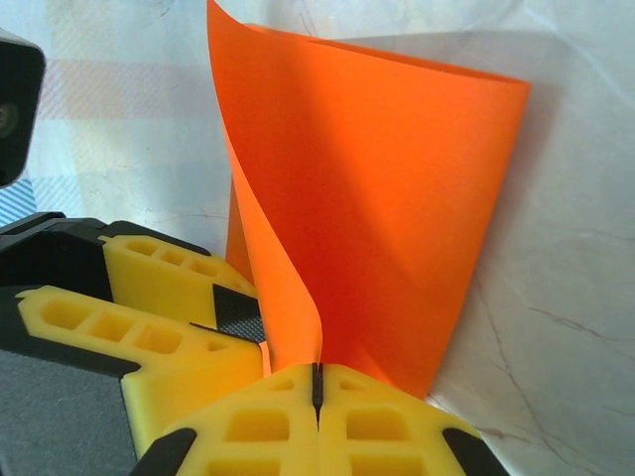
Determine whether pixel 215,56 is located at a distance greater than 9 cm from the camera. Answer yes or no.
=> yes
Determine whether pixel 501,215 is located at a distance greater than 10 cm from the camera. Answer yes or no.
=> no
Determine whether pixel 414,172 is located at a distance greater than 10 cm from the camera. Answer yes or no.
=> no
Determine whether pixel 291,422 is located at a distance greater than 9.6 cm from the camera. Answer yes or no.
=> no
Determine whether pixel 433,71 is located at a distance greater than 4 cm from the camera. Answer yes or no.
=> yes
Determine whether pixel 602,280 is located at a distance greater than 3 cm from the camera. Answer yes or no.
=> yes
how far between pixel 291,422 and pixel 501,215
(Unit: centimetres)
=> about 5.3 cm
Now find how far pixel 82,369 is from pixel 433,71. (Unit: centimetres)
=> about 9.4 cm
